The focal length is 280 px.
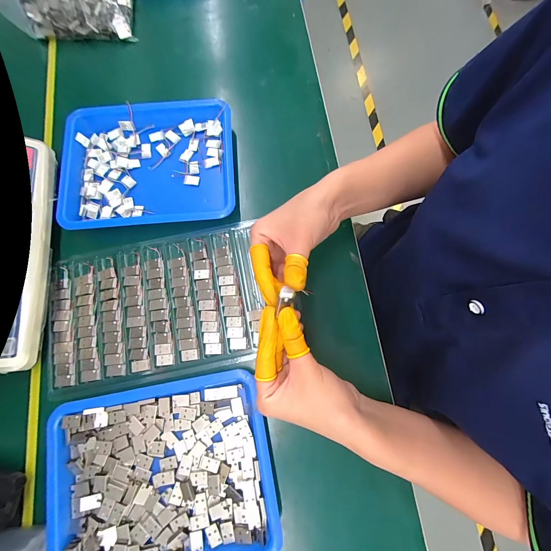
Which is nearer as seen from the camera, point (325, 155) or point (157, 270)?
point (157, 270)

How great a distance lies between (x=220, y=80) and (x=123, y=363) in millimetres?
410

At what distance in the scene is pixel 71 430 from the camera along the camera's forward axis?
0.286 metres

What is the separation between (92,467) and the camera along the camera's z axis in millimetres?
286

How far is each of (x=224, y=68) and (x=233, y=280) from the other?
0.324 meters

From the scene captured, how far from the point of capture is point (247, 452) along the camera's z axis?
0.942 ft

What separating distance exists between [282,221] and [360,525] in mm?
319

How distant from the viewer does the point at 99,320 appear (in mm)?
325

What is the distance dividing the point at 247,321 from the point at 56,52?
53.0cm

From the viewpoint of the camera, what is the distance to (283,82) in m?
0.416

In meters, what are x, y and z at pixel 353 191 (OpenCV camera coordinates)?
(0.076, -0.083, 0.274)

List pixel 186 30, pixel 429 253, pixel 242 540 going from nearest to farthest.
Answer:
1. pixel 429 253
2. pixel 242 540
3. pixel 186 30

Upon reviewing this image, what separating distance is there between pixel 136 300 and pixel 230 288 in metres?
0.113

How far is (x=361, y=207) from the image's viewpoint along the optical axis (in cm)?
29.0

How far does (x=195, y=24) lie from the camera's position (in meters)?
0.446

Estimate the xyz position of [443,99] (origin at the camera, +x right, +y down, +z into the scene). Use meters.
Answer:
(0.173, -0.181, 0.287)

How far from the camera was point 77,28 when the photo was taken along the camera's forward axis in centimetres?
42.3

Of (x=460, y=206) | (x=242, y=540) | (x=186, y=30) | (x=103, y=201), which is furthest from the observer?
(x=186, y=30)

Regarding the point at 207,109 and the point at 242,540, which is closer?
the point at 242,540

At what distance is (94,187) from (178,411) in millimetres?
301

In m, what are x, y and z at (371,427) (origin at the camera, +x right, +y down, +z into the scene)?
(0.078, 0.123, 0.226)

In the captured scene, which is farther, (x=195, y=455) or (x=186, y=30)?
(x=186, y=30)

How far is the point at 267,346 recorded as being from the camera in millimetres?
233
